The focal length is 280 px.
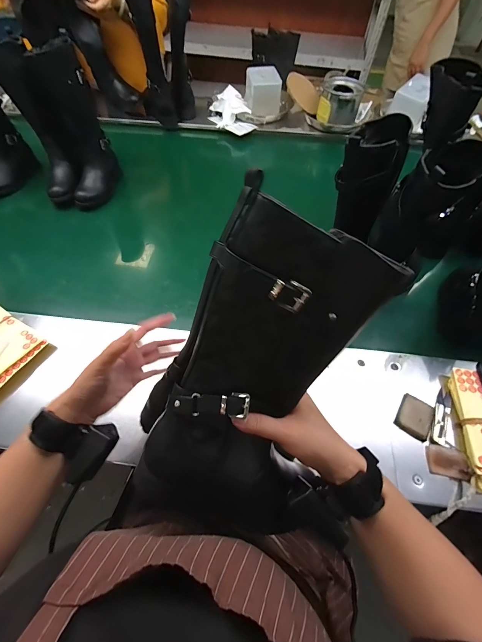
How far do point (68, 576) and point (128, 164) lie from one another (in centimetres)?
127.3

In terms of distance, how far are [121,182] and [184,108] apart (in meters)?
0.436

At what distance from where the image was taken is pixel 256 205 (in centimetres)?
20.6

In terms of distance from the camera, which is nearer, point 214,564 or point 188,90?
point 214,564

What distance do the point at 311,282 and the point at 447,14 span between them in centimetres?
186.1

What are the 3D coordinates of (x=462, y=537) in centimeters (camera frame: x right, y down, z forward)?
(77.6, 75.9, 98.4)

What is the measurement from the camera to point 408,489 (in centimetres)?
41.0

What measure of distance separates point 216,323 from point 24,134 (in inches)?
51.03

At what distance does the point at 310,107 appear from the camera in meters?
1.008

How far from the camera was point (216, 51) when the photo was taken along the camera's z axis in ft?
6.590

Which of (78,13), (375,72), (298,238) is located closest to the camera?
(298,238)

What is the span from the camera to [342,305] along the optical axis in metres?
0.231

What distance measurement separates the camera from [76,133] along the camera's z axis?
71.2 cm

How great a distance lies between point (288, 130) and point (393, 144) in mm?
778

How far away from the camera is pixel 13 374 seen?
1.595ft

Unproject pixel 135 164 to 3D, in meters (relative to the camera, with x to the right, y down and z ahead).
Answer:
(-0.423, -0.630, 1.129)

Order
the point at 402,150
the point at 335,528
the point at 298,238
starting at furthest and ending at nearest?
1. the point at 402,150
2. the point at 335,528
3. the point at 298,238

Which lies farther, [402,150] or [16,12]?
[16,12]

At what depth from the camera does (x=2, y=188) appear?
33.06 inches

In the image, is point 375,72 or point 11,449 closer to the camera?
point 11,449

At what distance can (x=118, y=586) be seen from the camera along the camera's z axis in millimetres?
196

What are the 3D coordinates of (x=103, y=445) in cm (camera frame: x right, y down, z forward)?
(-15.8, 14.4, 32.4)

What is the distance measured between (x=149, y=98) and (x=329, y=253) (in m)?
1.160
